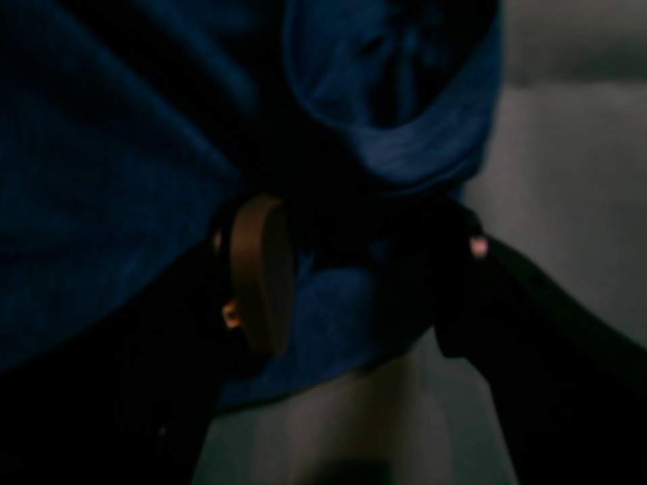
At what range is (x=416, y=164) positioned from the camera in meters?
0.096

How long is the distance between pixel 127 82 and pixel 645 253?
160 mm

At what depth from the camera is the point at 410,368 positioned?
124 mm

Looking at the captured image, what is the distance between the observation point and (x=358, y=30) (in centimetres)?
10.3

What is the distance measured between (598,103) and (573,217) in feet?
0.115

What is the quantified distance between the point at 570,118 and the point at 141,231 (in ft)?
0.435

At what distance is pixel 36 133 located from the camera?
0.111 m

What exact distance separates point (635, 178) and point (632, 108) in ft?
0.070

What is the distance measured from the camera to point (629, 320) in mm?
110

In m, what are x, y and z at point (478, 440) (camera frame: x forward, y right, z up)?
(0.120, 0.053, -0.067)

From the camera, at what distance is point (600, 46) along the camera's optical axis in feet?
0.336

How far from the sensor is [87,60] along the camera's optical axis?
0.335 feet

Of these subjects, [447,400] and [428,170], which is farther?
[447,400]

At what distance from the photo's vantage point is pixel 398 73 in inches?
3.89

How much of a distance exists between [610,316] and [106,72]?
164mm

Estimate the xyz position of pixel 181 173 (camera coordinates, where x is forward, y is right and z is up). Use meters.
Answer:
(0.110, -0.040, 0.020)

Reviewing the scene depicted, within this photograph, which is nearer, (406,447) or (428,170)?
(428,170)

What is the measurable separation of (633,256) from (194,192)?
5.36 inches

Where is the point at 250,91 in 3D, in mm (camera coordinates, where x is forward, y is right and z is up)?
(102, -19, 41)

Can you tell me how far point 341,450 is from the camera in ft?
0.426
